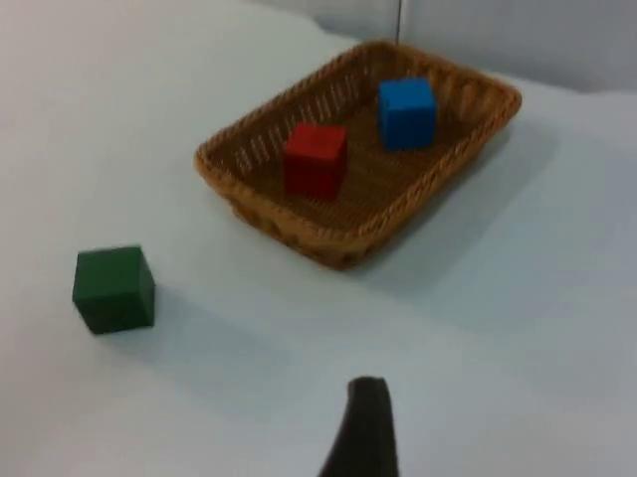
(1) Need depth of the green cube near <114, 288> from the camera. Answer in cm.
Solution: Roughly 45.7 centimetres from the viewpoint.
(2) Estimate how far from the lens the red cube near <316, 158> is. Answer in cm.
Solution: 53.7 centimetres.
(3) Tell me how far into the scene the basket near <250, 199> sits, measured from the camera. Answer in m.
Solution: Estimated at 0.497 metres.
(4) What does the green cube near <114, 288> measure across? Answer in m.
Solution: Around 0.067 metres, I'd say.
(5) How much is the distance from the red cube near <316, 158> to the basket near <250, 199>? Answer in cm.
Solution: That's roughly 7.8 centimetres.
